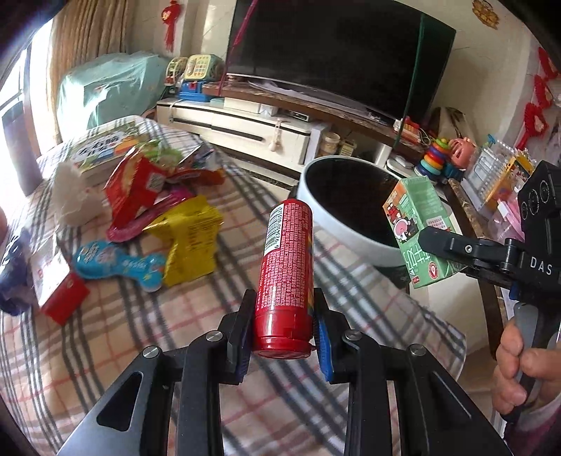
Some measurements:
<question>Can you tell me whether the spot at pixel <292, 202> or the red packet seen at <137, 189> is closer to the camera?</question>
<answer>spot at pixel <292, 202></answer>
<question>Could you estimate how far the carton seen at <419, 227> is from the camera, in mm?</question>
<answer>134</answer>
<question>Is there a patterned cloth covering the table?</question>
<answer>Yes, the table is covered with a patterned cloth.</answer>
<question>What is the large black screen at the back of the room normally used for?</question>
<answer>It is normally used for watching programmes and videos.</answer>
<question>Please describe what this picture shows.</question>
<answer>A black gripper holds a red bottle above a table strewn with colourful packages, while a second, hand-held gripper holds a green and white carton near a round bowl, with a television in the background.</answer>
